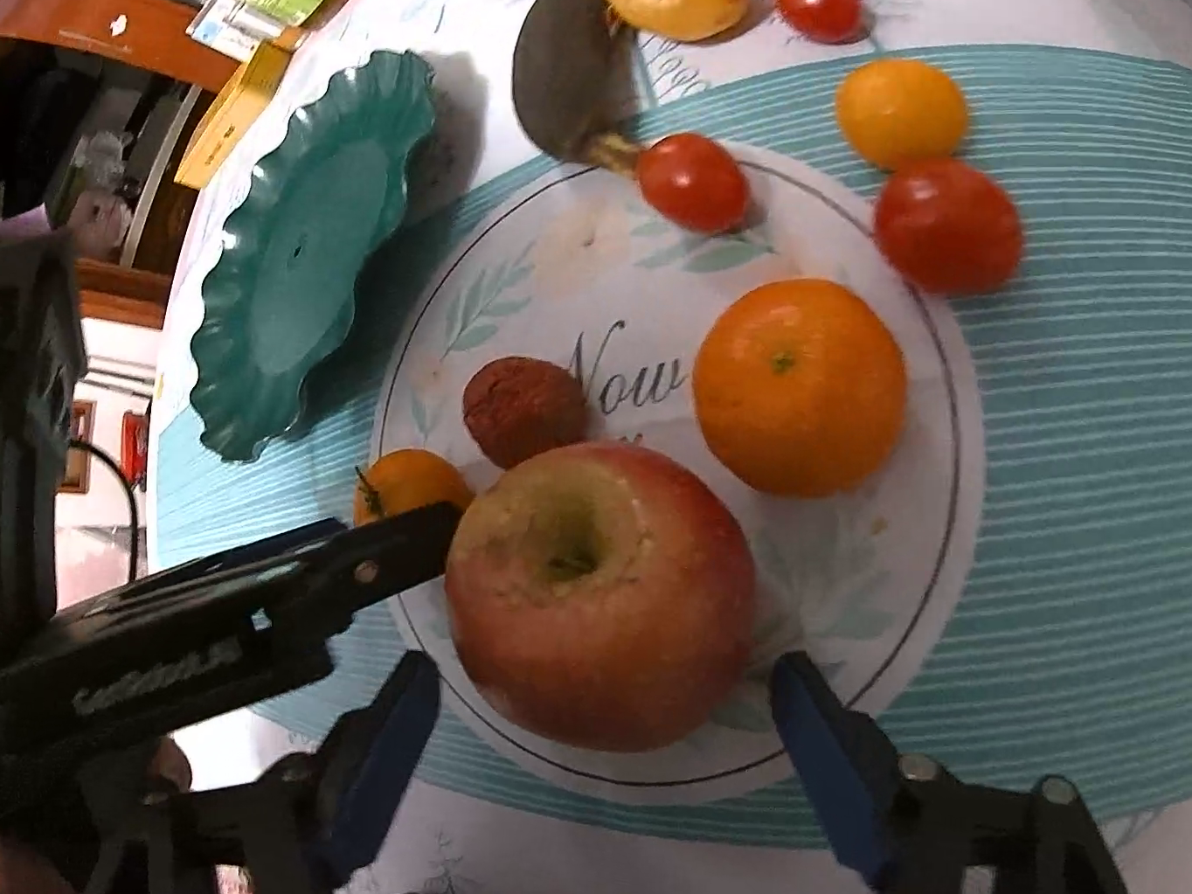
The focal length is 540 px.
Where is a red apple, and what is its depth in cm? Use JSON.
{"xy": [600, 574], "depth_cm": 9.1}
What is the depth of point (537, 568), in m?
0.095
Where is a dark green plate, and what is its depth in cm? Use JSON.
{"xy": [329, 195], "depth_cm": 22.7}
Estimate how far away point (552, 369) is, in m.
0.137
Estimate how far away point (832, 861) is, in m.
0.112
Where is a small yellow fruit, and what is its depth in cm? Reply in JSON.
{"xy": [901, 112], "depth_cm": 8.3}
